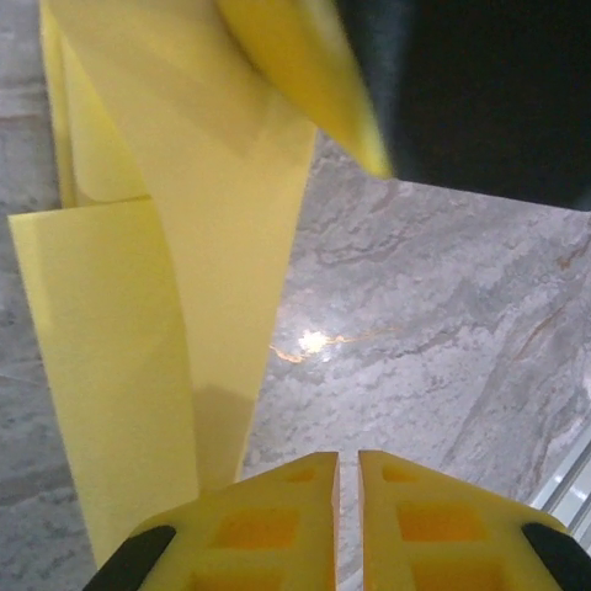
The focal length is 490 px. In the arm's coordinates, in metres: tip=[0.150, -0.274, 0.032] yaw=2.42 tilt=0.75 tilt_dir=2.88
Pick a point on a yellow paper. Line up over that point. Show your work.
Yellow paper: pixel (107, 323)
Going straight down, the gripper lands at: (286, 441)
Error right in the picture: about -0.036 m
Error up in the picture: about 0.032 m
Picture right, in the arm's axes = (cos(yaw), sin(yaw)) = (cos(2.42), sin(2.42)) = (-0.751, 0.661)
Picture up, in the arm's axes = (-sin(yaw), cos(yaw)) = (-0.661, -0.751)
Move = error right * picture right + error up * picture up = -0.036 * (-0.751, 0.661) + 0.032 * (-0.661, -0.751) = (0.006, -0.048) m
New position = tip + move = (0.150, -0.274) + (0.006, -0.048) = (0.156, -0.322) m
Length of the move = sqrt(0.006^2 + (-0.048)^2) = 0.048 m
Lined up before moving (within 0.02 m)? 0.048 >= 0.02, so no
